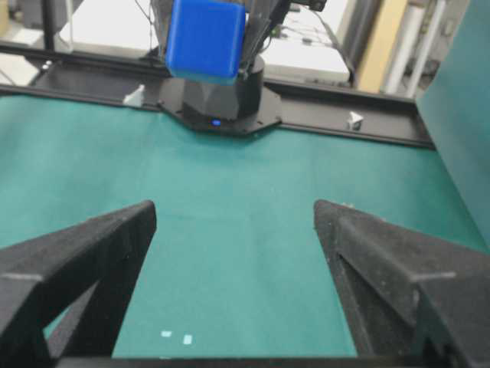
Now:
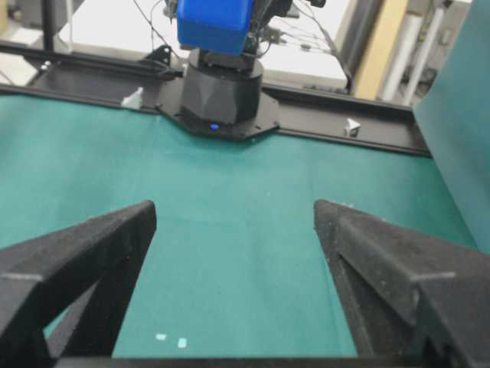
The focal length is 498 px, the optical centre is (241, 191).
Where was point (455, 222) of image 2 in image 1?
[460, 214]
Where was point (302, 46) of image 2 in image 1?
[303, 40]
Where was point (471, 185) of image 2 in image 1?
[476, 176]
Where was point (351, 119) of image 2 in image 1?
[354, 112]
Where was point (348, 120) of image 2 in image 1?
[351, 114]
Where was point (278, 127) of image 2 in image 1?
[280, 122]
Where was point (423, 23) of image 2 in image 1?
[425, 15]
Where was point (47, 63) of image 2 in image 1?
[48, 62]
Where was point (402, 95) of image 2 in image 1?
[405, 87]
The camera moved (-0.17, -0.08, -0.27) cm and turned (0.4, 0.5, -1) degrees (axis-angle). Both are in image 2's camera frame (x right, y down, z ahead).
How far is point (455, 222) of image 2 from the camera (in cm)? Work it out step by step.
Same point in image 1: (460, 214)
Lens distortion: small
Corrected for the turn = (460, 214) rotated by (-0.4, -0.5, 1) degrees = (454, 221)
Parallax in x = 454 - 455 = -1 px, too small to triangulate
Depth by eye ≈ 69.3 cm
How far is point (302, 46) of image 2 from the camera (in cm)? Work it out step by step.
Same point in image 1: (303, 40)
Lens distortion: small
Corrected for the turn = (303, 40) rotated by (-0.4, -0.5, 1) degrees = (301, 45)
Parallax in x = 301 - 302 = -1 px, too small to triangulate
Depth by eye ≈ 121.4 cm
